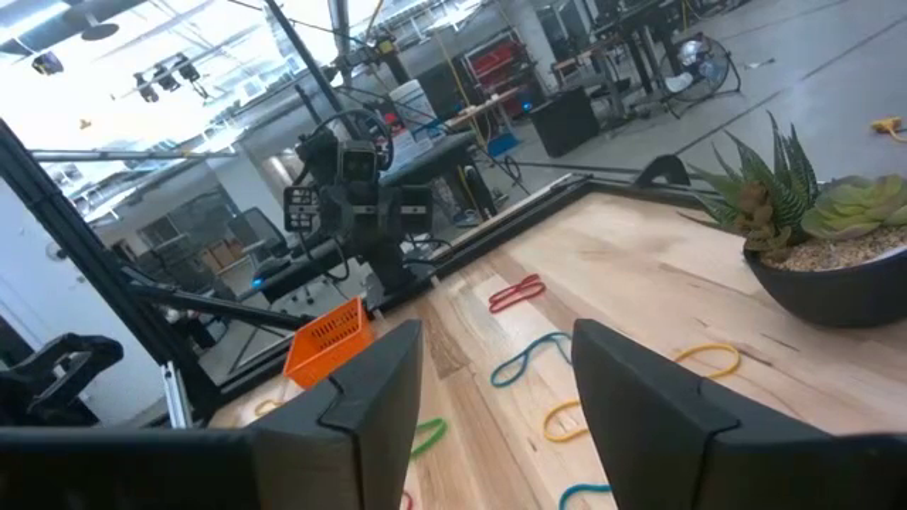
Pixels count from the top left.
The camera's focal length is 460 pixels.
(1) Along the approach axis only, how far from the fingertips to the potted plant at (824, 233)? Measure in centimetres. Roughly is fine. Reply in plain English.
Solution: The forward offset of the potted plant at (824, 233) from the gripper's fingertips along the approach axis is 17 cm.
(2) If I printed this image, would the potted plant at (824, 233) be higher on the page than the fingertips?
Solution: Yes.
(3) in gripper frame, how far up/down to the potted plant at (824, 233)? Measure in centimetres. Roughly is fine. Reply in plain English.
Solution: The up/down move of the end effector in its own frame that lines it up with the potted plant at (824, 233) is 3 cm down.
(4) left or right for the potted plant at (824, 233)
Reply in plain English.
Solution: For alignment with the potted plant at (824, 233), the direction of travel is right.
